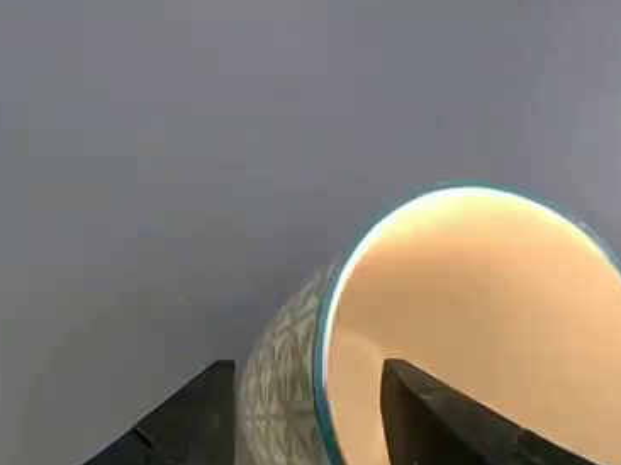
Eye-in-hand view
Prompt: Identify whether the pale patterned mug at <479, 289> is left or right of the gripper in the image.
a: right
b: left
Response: a

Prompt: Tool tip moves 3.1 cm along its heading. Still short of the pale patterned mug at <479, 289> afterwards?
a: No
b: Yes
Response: b

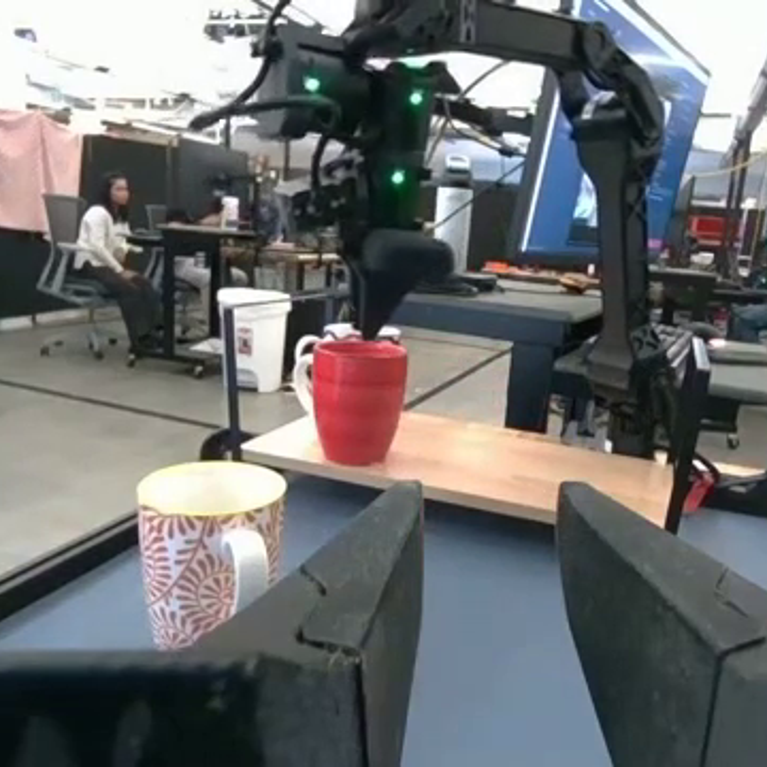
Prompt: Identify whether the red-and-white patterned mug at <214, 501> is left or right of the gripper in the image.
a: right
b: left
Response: b

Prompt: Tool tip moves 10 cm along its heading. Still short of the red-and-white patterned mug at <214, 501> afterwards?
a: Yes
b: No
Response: a

